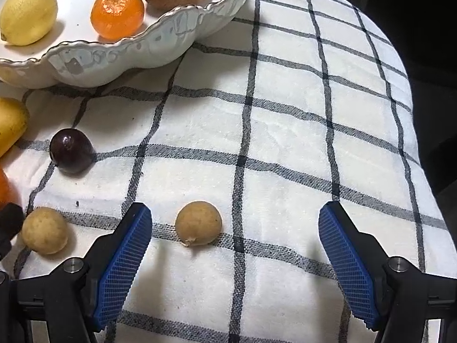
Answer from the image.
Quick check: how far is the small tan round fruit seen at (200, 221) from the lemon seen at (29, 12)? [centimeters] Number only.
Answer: 22.4
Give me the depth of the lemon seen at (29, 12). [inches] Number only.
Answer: 7.5
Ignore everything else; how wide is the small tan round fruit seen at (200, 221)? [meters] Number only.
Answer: 0.023
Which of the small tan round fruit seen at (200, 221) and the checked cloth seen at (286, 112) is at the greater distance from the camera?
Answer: checked cloth
